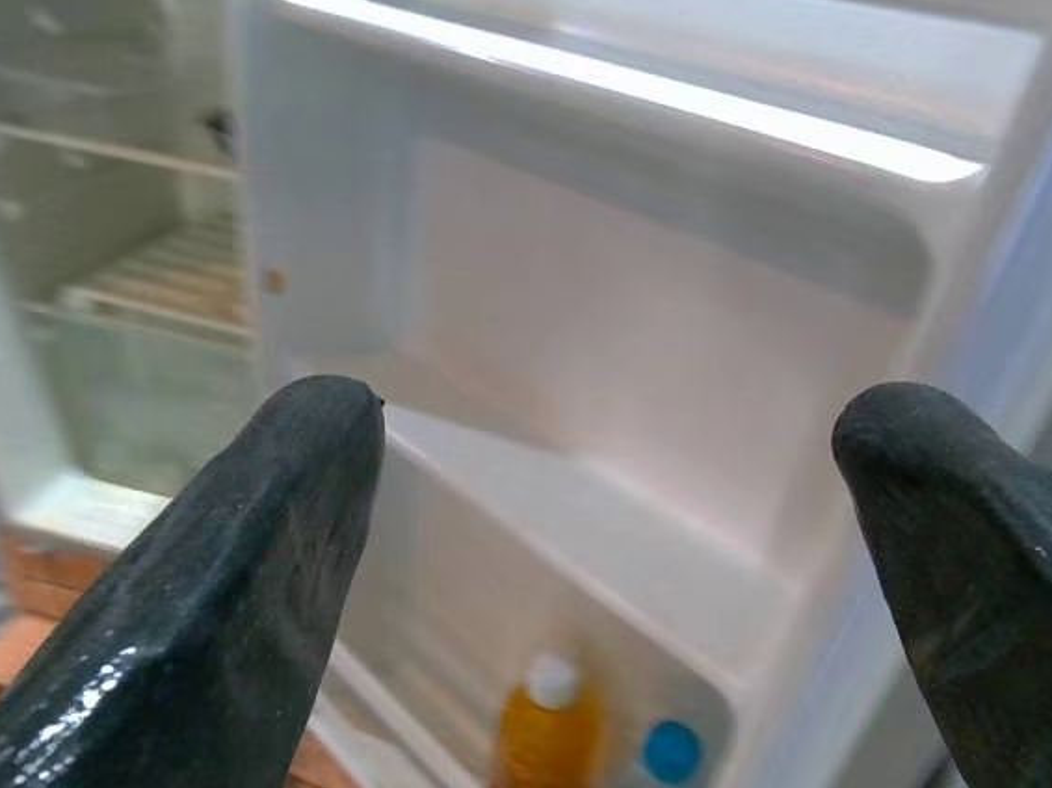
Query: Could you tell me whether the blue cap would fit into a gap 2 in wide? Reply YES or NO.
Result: YES
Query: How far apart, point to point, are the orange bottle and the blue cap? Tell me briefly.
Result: Best guess: 3.6 in.
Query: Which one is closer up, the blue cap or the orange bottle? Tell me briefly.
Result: Should be the blue cap.
